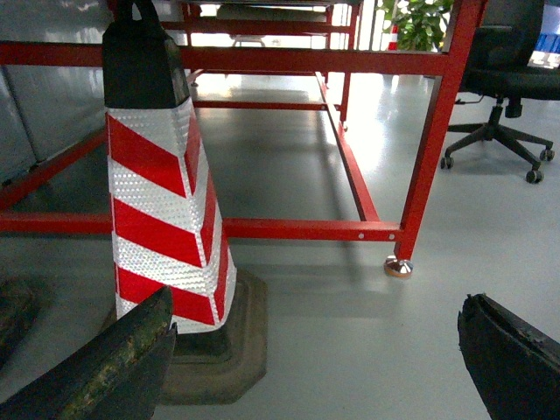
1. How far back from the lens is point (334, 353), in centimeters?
75.5 cm
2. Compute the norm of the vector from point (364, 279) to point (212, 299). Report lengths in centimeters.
47.2 cm
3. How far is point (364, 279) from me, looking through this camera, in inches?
37.8 in
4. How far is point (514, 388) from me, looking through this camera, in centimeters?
7.6 cm
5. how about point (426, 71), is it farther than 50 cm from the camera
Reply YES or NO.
YES
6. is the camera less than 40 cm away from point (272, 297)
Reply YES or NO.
NO
